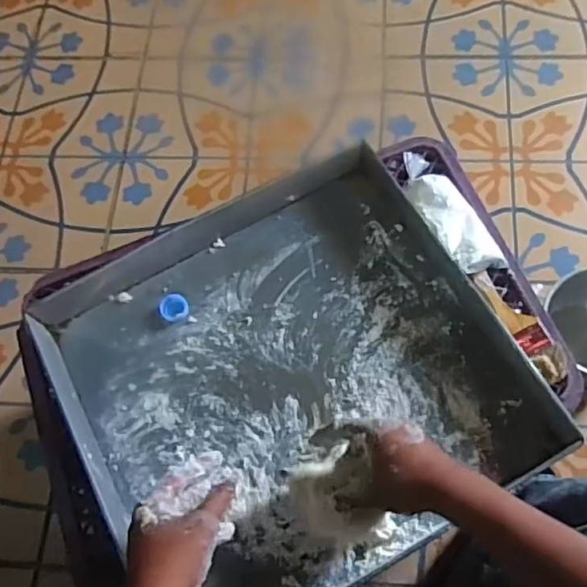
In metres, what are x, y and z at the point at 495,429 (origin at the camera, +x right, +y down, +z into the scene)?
(0.226, 0.153, 0.629)

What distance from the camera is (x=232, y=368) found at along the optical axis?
701 mm

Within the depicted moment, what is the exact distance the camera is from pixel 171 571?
43.1cm

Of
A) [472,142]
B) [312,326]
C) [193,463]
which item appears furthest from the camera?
[472,142]

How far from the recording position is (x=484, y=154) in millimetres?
1120

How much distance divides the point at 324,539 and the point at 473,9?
3.801 ft

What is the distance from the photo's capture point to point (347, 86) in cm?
124.4

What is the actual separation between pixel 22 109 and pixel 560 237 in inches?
43.12

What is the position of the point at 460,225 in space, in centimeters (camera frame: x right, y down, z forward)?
(20.2, -8.1, 70.1)

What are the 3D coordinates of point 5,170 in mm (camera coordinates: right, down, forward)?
(-561, -235, 1231)

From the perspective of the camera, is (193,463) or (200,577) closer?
(200,577)

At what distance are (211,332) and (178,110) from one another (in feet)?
2.281

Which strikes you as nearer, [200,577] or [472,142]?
[200,577]

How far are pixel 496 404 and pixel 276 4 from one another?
3.590 feet

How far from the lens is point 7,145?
125.7 cm

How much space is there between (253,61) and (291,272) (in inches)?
30.30

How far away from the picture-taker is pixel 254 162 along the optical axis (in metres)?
1.198

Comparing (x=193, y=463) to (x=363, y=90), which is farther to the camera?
(x=363, y=90)

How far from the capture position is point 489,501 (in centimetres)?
42.7

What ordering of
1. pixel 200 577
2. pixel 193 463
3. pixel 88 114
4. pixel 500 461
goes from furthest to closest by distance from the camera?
pixel 88 114 > pixel 500 461 > pixel 193 463 > pixel 200 577

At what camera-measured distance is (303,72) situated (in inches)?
51.15

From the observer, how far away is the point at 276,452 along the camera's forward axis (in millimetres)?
652

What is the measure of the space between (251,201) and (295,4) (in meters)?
0.788
